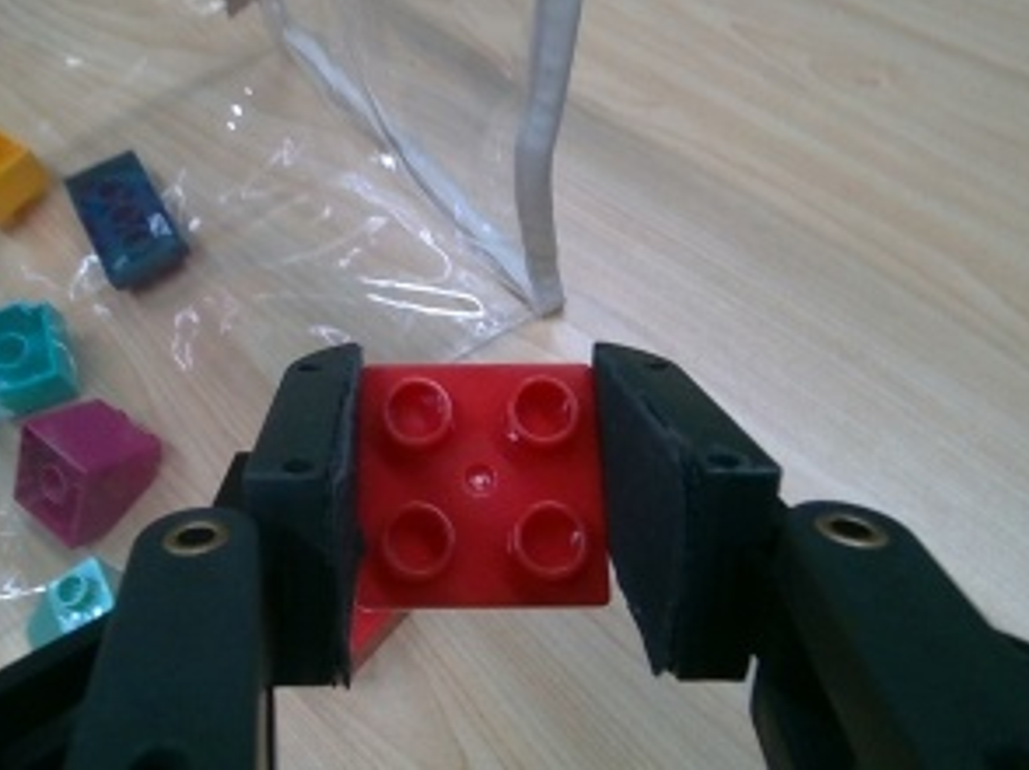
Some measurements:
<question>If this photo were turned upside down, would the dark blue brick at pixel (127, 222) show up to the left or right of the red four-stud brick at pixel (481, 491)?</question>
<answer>Right</answer>
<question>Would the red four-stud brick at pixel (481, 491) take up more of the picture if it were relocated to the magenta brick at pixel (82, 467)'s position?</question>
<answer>No</answer>
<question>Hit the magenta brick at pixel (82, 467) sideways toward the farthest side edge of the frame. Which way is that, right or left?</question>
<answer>Right</answer>
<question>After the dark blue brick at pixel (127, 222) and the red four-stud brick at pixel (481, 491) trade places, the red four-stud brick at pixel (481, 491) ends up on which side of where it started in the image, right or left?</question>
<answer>Left</answer>
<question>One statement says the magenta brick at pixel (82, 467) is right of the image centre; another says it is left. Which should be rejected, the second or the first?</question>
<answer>The first</answer>
